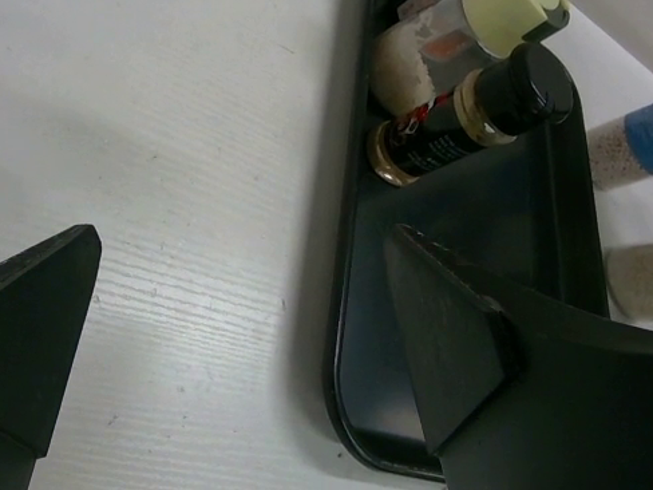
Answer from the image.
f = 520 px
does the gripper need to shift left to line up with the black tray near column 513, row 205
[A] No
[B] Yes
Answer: [A]
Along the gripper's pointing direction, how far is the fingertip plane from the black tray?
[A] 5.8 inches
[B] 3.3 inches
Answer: [A]
